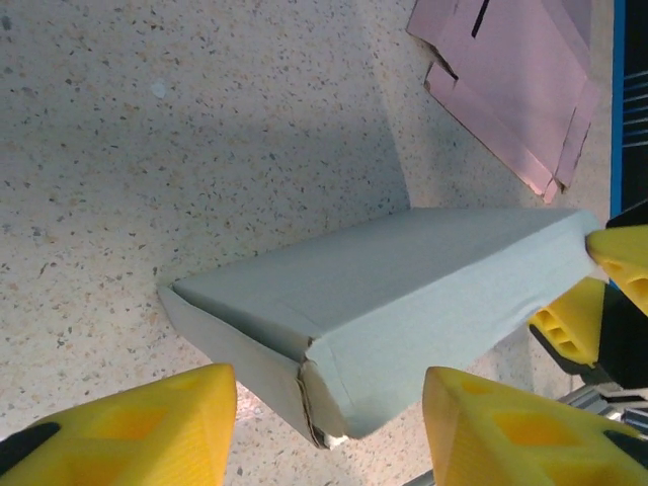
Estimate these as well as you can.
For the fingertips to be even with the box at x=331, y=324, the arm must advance 2 cm.
